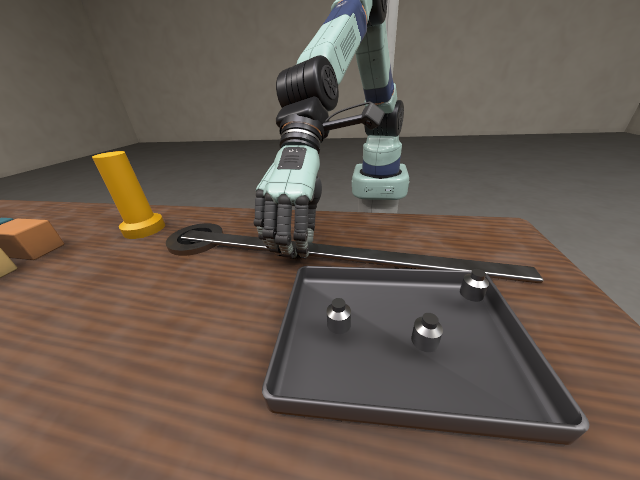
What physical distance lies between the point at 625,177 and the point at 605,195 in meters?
0.805

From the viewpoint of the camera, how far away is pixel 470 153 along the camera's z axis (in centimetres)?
415.3

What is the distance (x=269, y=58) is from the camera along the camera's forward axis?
5.387 m

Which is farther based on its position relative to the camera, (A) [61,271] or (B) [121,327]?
(A) [61,271]

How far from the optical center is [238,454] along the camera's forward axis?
177 millimetres

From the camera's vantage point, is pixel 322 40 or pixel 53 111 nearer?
pixel 322 40

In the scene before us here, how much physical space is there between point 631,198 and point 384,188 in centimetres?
315.1

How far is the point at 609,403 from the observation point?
19.1 cm

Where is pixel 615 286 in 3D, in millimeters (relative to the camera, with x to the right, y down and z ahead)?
(1731, 272, 1473)

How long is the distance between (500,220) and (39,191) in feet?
18.019

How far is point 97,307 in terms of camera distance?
309 mm

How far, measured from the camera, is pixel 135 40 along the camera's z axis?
224.68 inches

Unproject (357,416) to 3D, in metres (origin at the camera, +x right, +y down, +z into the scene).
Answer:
(0.027, 0.127, 0.181)

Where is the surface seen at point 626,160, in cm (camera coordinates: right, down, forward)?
(415.9, -107.9, 341.3)

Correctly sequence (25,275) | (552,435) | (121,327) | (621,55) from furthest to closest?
(621,55), (25,275), (121,327), (552,435)

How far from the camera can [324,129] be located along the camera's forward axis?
14.50 inches

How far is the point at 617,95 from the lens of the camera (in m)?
4.632

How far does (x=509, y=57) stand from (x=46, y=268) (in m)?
6.720

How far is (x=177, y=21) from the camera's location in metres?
5.358

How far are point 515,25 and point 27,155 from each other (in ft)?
30.391

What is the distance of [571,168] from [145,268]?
183.15 inches

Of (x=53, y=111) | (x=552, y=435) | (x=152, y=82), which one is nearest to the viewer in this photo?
(x=552, y=435)
